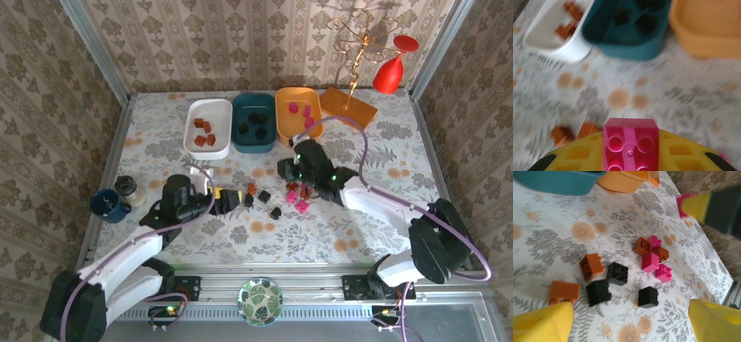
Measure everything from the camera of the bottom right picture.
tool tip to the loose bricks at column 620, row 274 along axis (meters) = 0.13
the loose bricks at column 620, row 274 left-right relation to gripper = left
